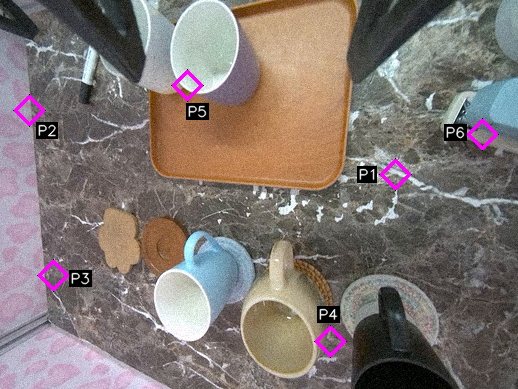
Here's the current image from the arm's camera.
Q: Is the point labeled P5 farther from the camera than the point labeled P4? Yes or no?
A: no
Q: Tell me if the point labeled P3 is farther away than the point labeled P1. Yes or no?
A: yes
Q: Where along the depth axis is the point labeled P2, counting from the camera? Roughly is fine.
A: 54 centimetres
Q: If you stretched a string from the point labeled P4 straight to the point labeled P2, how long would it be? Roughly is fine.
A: 84 centimetres
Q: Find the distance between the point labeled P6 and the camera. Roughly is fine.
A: 23 centimetres
